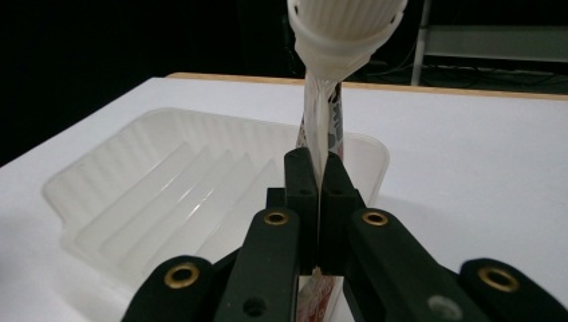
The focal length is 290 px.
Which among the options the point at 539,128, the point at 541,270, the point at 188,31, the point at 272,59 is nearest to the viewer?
the point at 541,270

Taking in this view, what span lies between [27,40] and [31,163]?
0.745 m

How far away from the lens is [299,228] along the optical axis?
6.9 centimetres

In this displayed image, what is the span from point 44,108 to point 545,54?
79.99 inches

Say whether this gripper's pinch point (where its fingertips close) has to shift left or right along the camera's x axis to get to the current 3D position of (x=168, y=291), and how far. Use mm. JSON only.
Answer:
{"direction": "left", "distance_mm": 30}

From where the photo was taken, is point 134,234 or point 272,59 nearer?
point 134,234

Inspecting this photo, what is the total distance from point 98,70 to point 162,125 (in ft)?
3.409

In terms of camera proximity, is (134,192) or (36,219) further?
(36,219)

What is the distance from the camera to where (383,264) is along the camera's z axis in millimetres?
57

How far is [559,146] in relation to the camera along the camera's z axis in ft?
0.954

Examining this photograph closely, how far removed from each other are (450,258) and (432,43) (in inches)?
60.51

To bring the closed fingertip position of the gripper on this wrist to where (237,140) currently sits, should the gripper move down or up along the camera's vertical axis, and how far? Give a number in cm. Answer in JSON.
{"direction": "up", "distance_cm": 2.4}

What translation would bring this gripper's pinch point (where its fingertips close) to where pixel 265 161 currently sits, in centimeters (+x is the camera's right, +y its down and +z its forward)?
(-2.4, -0.6, 13.7)

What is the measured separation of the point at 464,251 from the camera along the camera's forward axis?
222mm

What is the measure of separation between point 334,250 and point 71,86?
49.23 inches

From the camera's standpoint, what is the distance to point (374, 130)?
35.8 cm

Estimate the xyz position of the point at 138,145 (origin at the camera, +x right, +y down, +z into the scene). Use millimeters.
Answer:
(-138, -14, 277)

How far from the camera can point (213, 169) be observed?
10.42 inches

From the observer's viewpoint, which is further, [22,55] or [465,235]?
[22,55]

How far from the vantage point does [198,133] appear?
0.275m

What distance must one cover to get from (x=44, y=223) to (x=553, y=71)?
1968mm

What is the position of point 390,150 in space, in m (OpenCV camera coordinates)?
(0.119, -0.011, 0.324)

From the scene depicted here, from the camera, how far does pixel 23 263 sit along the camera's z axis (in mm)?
280

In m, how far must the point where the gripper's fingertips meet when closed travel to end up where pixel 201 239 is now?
0.162

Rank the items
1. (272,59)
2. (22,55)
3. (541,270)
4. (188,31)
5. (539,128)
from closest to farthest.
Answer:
(541,270), (539,128), (22,55), (188,31), (272,59)

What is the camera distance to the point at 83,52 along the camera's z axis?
3.416 ft

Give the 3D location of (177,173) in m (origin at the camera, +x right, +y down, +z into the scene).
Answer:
(-0.100, 0.012, 0.276)
